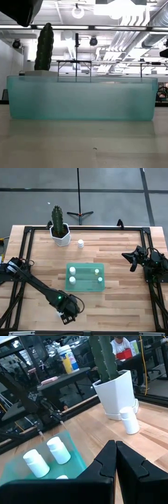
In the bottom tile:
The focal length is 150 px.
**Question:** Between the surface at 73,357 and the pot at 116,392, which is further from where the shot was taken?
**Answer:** The surface at 73,357 is further.

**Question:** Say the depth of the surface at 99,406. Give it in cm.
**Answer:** Approximately 75.4 cm.

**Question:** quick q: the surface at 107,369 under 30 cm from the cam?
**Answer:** no

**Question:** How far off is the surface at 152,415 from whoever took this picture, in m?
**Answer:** 0.464 m, roughly.

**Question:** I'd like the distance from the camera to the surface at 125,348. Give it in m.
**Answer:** About 2.617 m.

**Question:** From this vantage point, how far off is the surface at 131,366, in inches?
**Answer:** Its depth is about 106.1 in.

